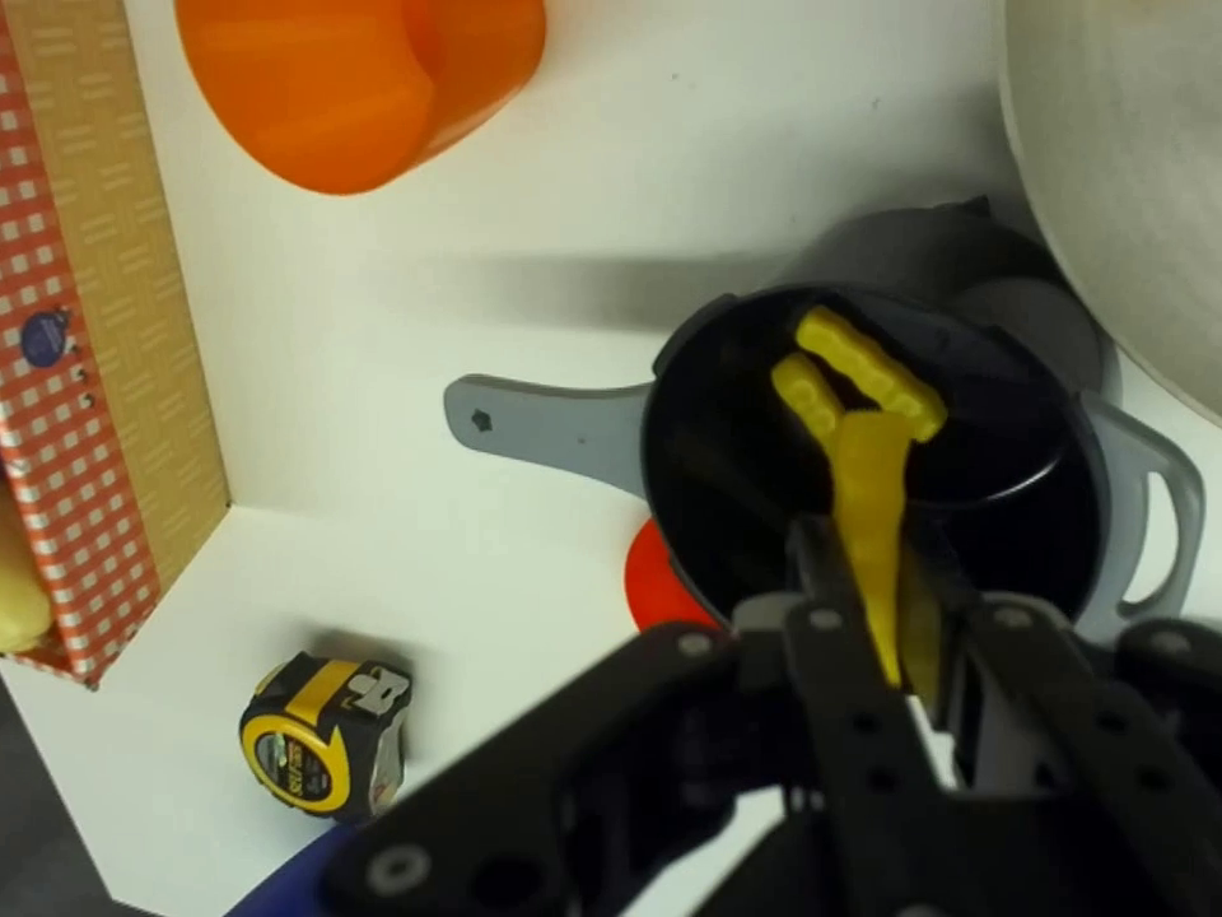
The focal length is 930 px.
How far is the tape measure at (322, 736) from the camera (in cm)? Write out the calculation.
Real span ≈ 7.5 cm
Endpoints: (313, 815), (332, 658)
Span in pixels = √((332 - 313)² + (815 - 658)²) = 158 px
Depth = focal length · real span / span in pixels = 930 · 7.5 / 158 = 44.1 cm
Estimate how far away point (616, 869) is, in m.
0.106
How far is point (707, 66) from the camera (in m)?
0.273
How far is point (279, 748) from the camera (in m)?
0.423
